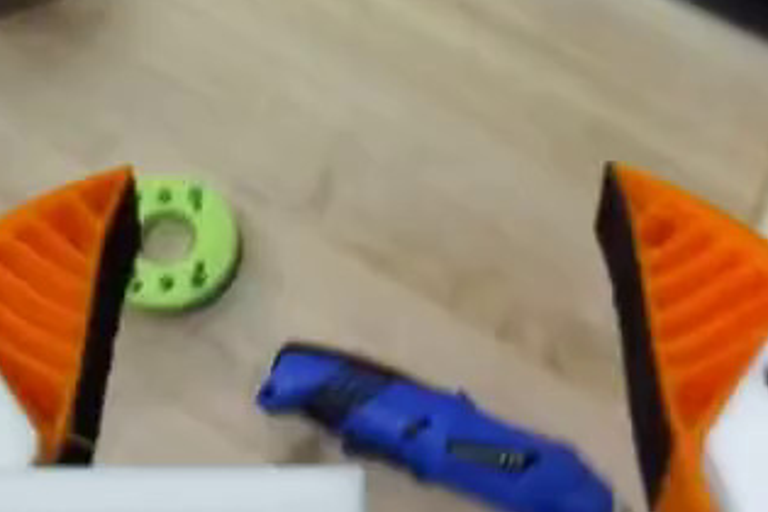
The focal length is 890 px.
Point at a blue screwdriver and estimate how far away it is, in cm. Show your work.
Position in the image: (440, 427)
Opposite edges: (269, 369), (614, 505)
Size in the image = √((614 − 269)² + (505 − 369)²) = 371 px
Physical size ≈ 20.1 cm
Depth = focal length × physical size ÷ size in the image = 890 × 20.1 ÷ 371 = 48.2 cm
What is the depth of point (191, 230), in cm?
56.8
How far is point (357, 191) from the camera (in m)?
0.593
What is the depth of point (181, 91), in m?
0.618
